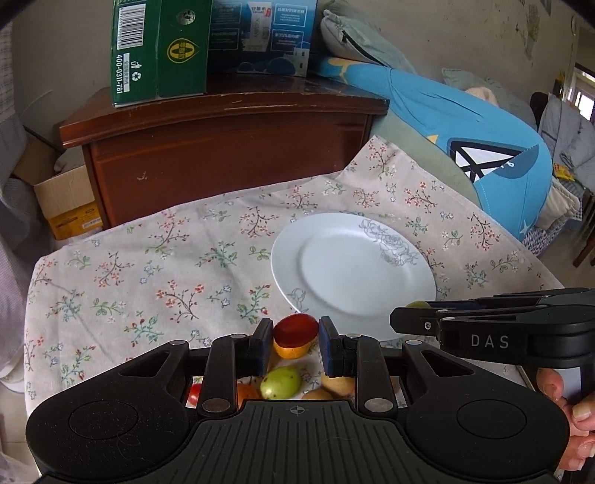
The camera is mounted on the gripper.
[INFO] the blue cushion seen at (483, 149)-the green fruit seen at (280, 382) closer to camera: the green fruit
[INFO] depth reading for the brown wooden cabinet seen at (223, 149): 0.352m
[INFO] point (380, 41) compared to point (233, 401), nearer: point (233, 401)
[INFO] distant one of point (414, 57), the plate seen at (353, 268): point (414, 57)
